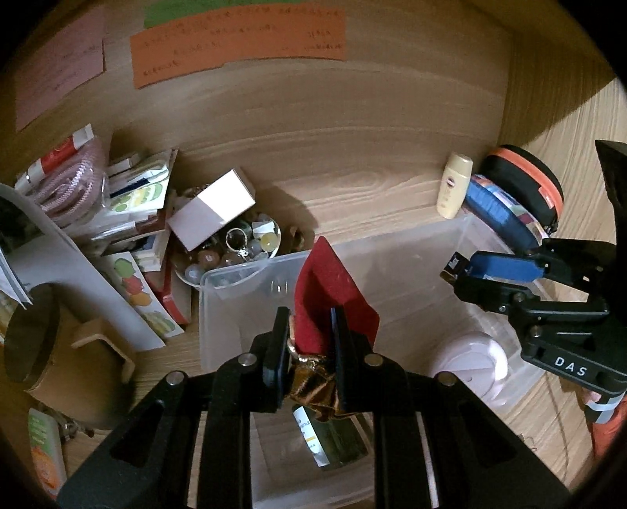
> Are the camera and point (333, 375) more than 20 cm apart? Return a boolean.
False
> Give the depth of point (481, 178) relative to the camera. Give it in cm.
29.8 cm.
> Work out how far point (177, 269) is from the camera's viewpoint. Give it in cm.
18.9 cm.
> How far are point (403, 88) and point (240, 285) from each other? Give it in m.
0.278 m.
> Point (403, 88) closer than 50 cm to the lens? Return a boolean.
True
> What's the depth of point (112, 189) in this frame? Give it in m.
0.128 m.
